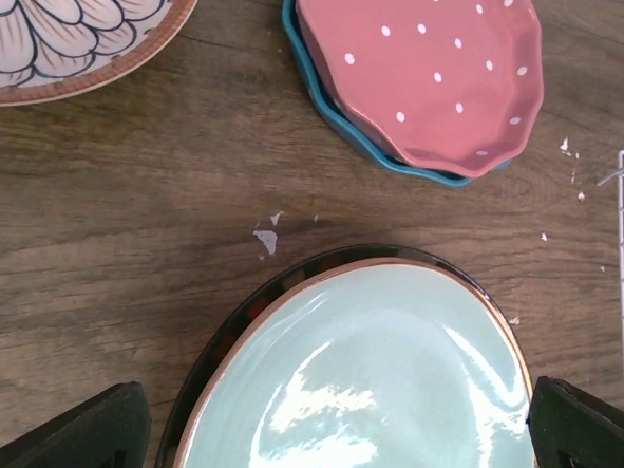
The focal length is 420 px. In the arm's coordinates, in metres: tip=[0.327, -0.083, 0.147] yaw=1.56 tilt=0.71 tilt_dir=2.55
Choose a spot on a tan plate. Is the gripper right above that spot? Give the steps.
Tan plate: pixel (61, 48)
Spot straight below the gripper: (252, 365)
Error right in the picture: about -0.084 m
Error up in the picture: about 0.141 m
Picture right, in the arm's axes = (cos(yaw), sin(yaw)) = (cos(1.56), sin(1.56)) = (0.011, 1.000)
Picture up, in the arm's axes = (-sin(yaw), cos(yaw)) = (-1.000, 0.011)
Move = error right * picture right + error up * picture up = -0.084 * (0.011, 1.000) + 0.141 * (-1.000, 0.011) = (-0.142, -0.082) m
Target = tip + move = (0.327, -0.083) + (-0.142, -0.082) = (0.185, -0.165) m
Length of the move = sqrt((-0.142)^2 + (-0.082)^2) = 0.164 m
Lined up (within 0.02 m)? 0.164 >= 0.02, so no
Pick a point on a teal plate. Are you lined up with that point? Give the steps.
Teal plate: pixel (376, 388)
Spot straight below the gripper: (252, 365)
Error right in the picture: about 0.071 m
Error up in the picture: about -0.018 m
Picture right, in the arm's axes = (cos(yaw), sin(yaw)) = (cos(1.56), sin(1.56)) = (0.011, 1.000)
Picture up, in the arm's axes = (-sin(yaw), cos(yaw)) = (-1.000, 0.011)
Move = error right * picture right + error up * picture up = 0.071 * (0.011, 1.000) + (-0.018) * (-1.000, 0.011) = (0.019, 0.071) m
Target = tip + move = (0.327, -0.083) + (0.019, 0.071) = (0.346, -0.012) m
Length of the move = sqrt(0.019^2 + 0.071^2) = 0.073 m
Lined up (within 0.02 m)? 0.073 >= 0.02, so no
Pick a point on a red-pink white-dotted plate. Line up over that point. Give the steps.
Red-pink white-dotted plate: pixel (434, 76)
Spot straight below the gripper: (252, 365)
Error right in the picture: about 0.119 m
Error up in the picture: about 0.171 m
Picture right, in the arm's axes = (cos(yaw), sin(yaw)) = (cos(1.56), sin(1.56)) = (0.011, 1.000)
Picture up, in the arm's axes = (-sin(yaw), cos(yaw)) = (-1.000, 0.011)
Move = error right * picture right + error up * picture up = 0.119 * (0.011, 1.000) + 0.171 * (-1.000, 0.011) = (-0.170, 0.121) m
Target = tip + move = (0.327, -0.083) + (-0.170, 0.121) = (0.157, 0.038) m
Length of the move = sqrt((-0.170)^2 + 0.121^2) = 0.209 m
Lined up before the move (within 0.02 m)? 0.209 >= 0.02, so no
